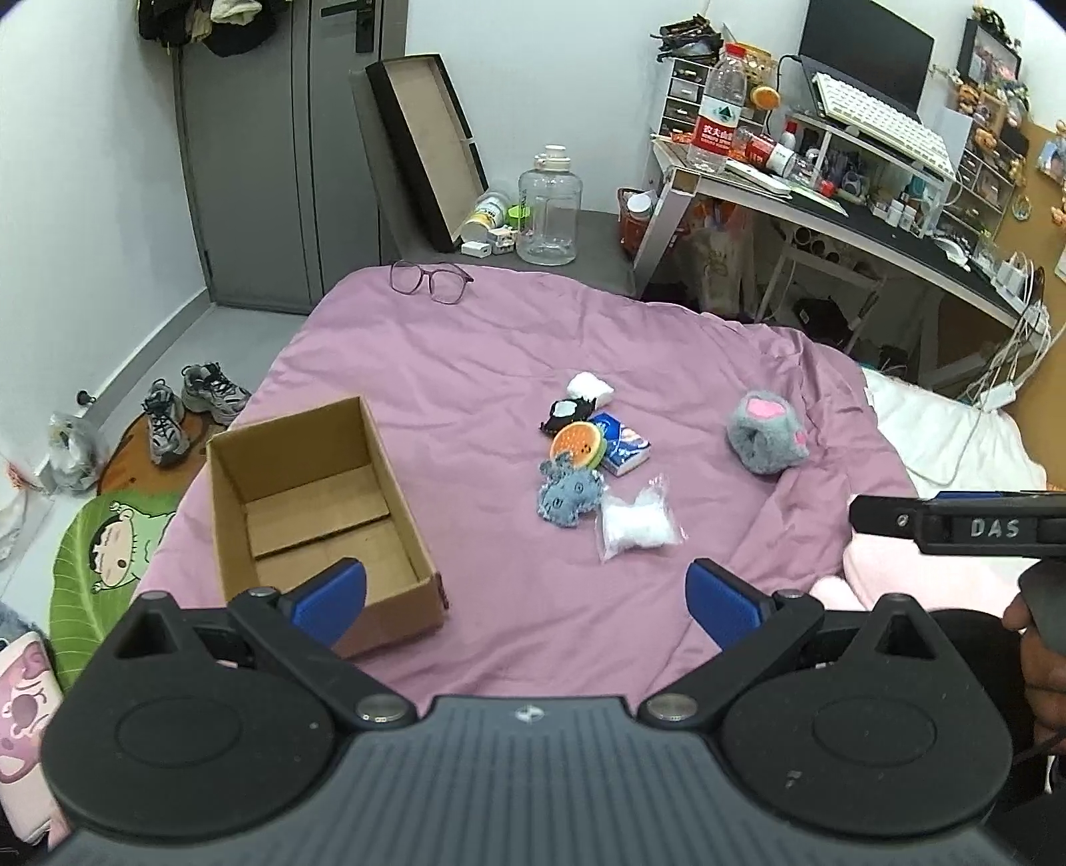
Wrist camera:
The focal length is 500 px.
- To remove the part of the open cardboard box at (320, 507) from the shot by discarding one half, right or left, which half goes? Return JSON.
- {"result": "left"}
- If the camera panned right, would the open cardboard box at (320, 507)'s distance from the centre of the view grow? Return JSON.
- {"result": "yes"}
